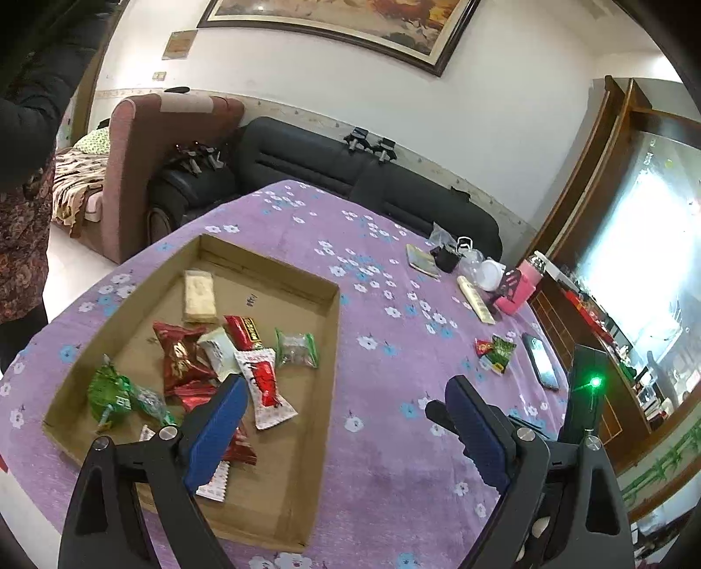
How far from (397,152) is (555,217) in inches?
46.03

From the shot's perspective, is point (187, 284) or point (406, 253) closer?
point (187, 284)

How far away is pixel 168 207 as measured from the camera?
1.050 meters

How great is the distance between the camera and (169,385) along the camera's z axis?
0.182 m

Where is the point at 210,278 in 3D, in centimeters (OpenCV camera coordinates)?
(-16.4, -2.9, 29.5)

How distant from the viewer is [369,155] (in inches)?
57.04

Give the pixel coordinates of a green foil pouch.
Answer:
(107, 394)

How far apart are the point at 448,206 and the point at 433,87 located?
83.9 cm

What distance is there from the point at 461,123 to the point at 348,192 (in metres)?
0.933

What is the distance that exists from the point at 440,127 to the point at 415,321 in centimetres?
161.0

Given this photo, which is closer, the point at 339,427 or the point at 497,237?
the point at 339,427

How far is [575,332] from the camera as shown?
35.86 inches

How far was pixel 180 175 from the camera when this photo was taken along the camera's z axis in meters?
1.008

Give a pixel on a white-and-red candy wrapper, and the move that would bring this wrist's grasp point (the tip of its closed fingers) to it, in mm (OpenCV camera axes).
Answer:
(265, 385), offset (-67, 35, 81)

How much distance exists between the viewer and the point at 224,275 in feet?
1.063

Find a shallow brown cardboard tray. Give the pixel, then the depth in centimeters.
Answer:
(327,333), 31.0 centimeters

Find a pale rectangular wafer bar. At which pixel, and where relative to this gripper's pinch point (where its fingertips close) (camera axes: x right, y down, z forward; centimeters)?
(200, 296), offset (-16.2, -4.2, 13.8)

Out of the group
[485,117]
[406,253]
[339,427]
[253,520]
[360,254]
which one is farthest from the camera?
[485,117]

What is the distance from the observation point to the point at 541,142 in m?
1.295

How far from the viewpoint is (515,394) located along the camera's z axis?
38.1cm

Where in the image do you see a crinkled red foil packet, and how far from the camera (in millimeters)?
(180,355), 186 millimeters

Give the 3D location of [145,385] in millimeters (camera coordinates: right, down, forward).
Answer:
(-172, 72, 177)

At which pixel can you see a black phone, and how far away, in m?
(541, 361), 0.488 m
